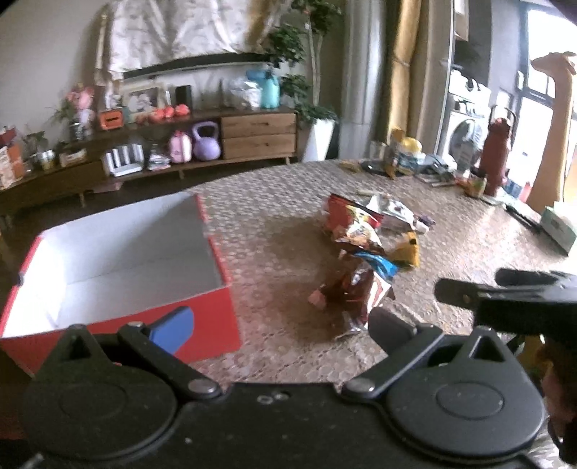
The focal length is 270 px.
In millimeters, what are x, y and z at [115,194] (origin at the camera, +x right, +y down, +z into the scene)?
(-1208, -371, 1647)

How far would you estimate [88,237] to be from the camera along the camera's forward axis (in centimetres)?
33.4

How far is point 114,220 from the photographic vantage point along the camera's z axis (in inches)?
13.48

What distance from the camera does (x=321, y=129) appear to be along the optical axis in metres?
1.76

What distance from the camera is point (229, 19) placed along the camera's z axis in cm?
129.0

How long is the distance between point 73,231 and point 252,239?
0.30 metres

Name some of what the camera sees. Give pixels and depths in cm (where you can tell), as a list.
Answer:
- brown packet (348, 292): 31.6 cm
- empty red box (119, 260): 37.6 cm
- green tissue box (558, 227)

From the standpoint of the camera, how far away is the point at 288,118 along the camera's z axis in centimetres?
165.1

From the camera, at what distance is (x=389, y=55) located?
4.609 ft

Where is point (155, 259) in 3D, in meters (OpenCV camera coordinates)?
(-0.207, 0.021, 0.403)

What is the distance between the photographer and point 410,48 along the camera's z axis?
1.31 meters

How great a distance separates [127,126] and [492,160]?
1.96 m

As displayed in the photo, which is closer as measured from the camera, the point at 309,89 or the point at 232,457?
the point at 232,457

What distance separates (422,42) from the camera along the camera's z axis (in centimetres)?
123.5

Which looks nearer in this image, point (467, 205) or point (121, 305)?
point (121, 305)

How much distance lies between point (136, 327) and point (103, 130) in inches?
78.18

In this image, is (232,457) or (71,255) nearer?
(232,457)

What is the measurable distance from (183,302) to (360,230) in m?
0.29
